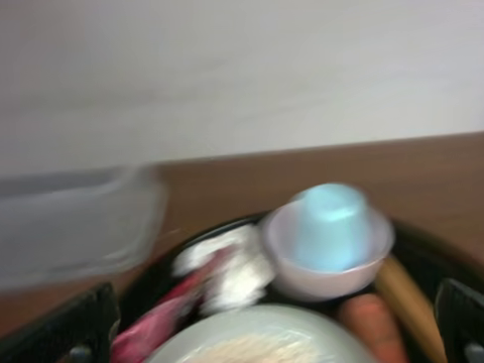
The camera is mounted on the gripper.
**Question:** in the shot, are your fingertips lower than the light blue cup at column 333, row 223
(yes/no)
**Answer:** Yes.

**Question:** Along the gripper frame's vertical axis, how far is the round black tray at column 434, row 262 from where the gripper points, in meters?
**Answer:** 0.154 meters down.

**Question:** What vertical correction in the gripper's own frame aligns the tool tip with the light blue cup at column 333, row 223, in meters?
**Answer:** 0.081 meters down.

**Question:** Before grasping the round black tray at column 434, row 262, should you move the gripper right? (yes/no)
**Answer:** Yes.

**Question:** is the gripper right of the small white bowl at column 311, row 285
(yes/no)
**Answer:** No.

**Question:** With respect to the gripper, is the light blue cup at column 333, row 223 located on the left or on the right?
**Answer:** Right.

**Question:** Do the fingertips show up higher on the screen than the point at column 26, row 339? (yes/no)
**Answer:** Yes.

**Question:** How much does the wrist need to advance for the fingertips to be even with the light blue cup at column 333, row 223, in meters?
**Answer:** 0.164 meters.

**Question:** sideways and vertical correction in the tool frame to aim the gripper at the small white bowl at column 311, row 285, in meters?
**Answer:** 0.029 meters right and 0.142 meters down.

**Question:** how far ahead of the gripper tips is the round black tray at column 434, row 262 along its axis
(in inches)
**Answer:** 7.9 inches.

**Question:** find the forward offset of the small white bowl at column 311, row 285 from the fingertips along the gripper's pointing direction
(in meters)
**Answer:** 0.154 meters.

